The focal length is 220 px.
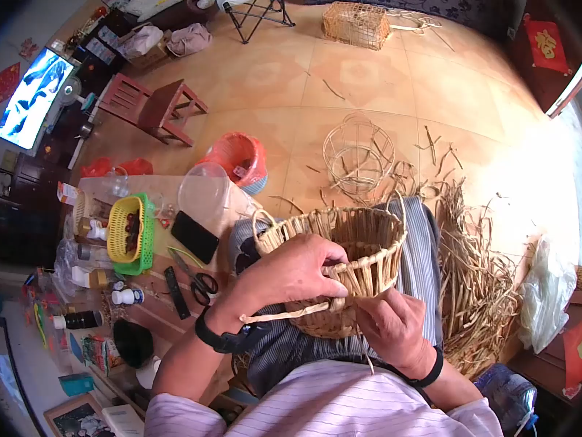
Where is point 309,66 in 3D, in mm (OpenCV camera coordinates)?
(111, -892, 1086)

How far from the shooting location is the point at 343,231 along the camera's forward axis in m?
0.521

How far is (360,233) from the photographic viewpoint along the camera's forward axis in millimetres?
498

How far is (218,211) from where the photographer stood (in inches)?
21.59

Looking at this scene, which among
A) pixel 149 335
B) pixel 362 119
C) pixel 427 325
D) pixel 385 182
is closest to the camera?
pixel 427 325

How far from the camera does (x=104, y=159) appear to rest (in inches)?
53.93

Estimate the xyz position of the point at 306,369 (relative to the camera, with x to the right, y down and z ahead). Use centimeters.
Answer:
(2.7, 25.3, 31.2)

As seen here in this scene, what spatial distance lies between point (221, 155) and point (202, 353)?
2.651 ft

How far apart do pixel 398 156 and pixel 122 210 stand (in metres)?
1.109

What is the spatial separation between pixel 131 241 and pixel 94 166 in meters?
1.538

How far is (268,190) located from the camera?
0.992 m

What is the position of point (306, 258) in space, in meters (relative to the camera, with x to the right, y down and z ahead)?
(0.019, 0.047, 0.257)

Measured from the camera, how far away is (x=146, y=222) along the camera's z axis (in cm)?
54.2

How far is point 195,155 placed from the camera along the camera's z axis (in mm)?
1133

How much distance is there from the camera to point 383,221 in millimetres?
439

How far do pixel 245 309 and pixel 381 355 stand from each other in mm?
195

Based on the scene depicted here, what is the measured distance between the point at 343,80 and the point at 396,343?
122.7cm

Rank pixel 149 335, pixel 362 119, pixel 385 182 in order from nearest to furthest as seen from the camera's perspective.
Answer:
pixel 149 335
pixel 362 119
pixel 385 182

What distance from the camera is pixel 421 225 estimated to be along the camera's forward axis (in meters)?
0.388

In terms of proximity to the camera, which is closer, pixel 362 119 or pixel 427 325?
pixel 427 325

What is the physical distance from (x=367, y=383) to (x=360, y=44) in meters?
1.546

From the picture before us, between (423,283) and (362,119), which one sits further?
(362,119)
